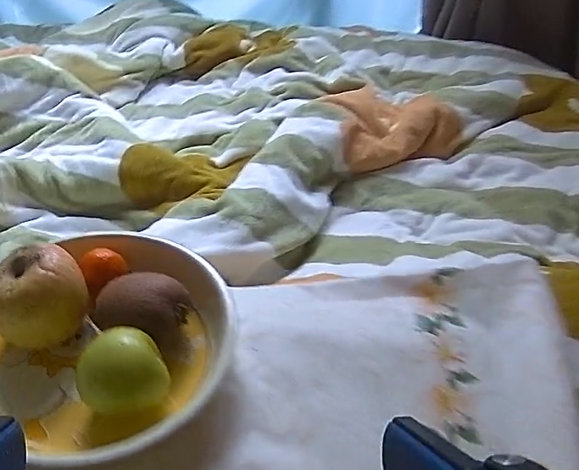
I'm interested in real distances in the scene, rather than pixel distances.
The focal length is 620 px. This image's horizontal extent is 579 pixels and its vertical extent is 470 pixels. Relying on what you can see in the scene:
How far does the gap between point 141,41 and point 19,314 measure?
0.94m

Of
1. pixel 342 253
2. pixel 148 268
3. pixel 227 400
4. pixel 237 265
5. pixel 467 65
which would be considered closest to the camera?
pixel 227 400

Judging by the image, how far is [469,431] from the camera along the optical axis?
362mm

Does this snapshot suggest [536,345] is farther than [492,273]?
No

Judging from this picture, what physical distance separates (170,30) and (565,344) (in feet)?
3.41

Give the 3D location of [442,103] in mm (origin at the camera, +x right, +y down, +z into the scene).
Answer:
(244, -207, 968)

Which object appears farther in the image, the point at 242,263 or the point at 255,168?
the point at 255,168

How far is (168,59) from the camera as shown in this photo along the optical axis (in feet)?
3.75

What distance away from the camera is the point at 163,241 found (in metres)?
0.44

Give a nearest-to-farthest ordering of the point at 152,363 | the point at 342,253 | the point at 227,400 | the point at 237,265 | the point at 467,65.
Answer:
the point at 152,363 → the point at 227,400 → the point at 237,265 → the point at 342,253 → the point at 467,65

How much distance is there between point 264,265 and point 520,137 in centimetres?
50.8

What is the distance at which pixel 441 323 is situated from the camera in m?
0.43

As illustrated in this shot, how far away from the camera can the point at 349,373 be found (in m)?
0.40

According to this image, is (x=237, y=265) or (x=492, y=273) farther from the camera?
(x=237, y=265)

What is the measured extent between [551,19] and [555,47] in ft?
0.22

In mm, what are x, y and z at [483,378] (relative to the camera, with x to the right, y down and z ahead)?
(129, 92, 395)

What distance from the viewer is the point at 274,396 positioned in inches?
15.14

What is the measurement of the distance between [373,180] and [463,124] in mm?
193

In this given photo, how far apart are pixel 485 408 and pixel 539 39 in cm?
121.5

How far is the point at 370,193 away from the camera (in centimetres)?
87.7

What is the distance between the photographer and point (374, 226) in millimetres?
822

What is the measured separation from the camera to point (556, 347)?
39.8cm

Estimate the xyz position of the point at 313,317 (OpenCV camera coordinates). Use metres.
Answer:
(0.017, 0.058, 0.441)
